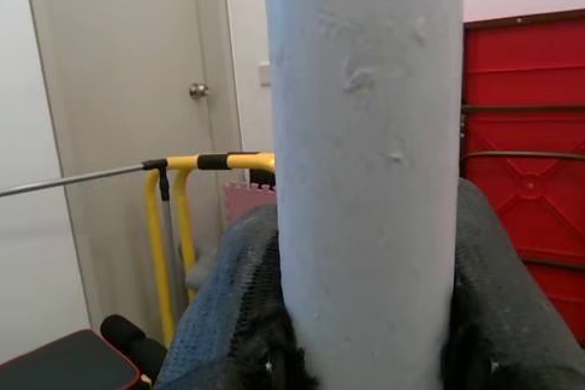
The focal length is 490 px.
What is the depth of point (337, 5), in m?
0.06
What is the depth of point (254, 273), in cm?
7.0
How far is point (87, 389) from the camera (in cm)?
83.5
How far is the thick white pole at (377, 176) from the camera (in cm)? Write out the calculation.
Actual size ≈ 2.2 cm
Opposite edges: (277, 176), (456, 176)
Size in the image = 456 - 277 = 179 px
Depth = focal length · actual size / size in the image = 490 · 2.2 / 179 = 6.0 cm
